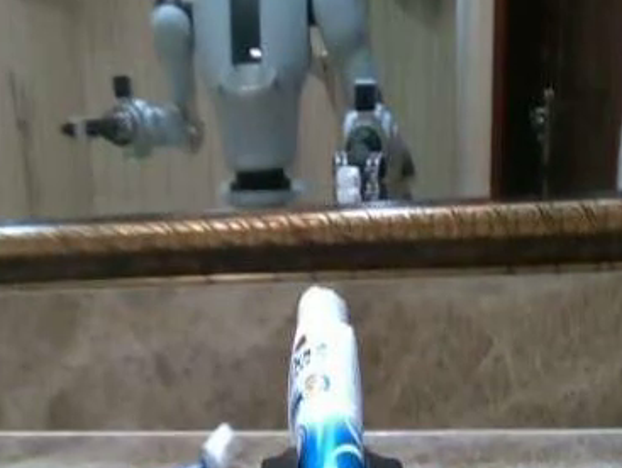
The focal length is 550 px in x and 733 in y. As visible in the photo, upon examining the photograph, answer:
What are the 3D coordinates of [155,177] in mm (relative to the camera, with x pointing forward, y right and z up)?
(2607, -740, 197)

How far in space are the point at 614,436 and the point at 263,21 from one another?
40.18 inches

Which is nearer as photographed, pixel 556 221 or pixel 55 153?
pixel 556 221

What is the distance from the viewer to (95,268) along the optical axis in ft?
1.882

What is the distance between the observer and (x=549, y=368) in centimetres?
53.0

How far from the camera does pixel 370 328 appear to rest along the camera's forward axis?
54.8 cm

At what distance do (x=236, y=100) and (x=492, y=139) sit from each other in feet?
2.361

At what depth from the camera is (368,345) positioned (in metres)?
0.548

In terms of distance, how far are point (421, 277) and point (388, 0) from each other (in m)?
2.360

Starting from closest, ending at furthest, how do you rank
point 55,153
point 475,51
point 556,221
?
point 556,221
point 475,51
point 55,153

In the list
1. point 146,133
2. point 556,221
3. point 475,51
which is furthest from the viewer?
point 475,51

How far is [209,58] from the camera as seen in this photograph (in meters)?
1.340

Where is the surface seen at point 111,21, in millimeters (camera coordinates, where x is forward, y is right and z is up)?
(2722, -977, 770)

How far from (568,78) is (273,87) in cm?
69.7

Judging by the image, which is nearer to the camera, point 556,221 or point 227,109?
point 556,221

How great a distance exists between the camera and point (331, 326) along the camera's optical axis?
0.260m

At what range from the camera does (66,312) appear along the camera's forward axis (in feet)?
1.913

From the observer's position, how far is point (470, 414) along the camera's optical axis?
0.543m

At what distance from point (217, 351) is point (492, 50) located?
48.13 inches

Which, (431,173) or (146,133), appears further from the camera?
(431,173)

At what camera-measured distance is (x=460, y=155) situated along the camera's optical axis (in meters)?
1.961

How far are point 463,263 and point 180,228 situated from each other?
278 millimetres

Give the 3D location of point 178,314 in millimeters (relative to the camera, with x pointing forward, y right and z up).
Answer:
(570, -139, -64)
